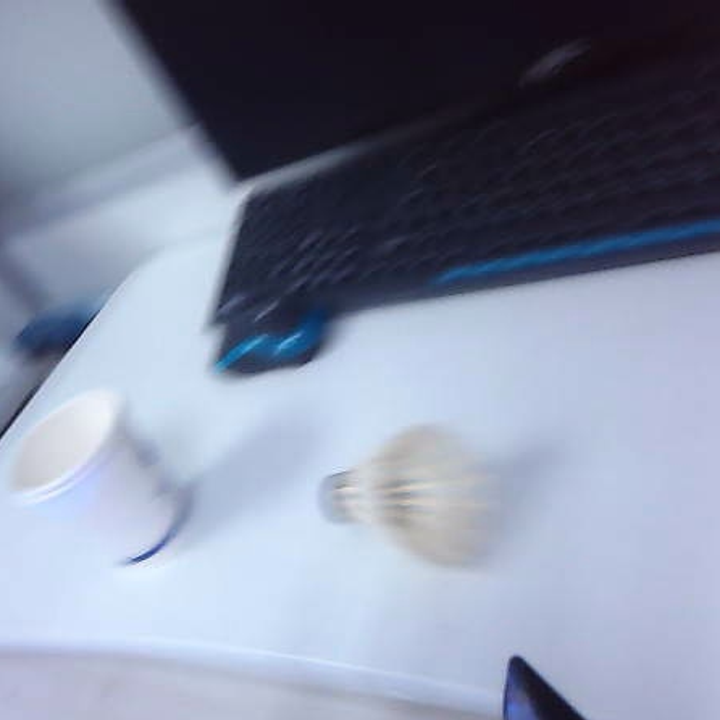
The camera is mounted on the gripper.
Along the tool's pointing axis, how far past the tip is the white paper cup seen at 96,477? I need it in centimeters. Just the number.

23.6

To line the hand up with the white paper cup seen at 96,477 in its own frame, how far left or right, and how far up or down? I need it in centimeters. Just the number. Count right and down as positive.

-9.7, +15.8

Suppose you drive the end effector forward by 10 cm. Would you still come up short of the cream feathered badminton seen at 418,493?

yes

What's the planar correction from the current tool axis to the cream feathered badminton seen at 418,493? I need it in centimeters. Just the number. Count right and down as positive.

+6.7, +14.8

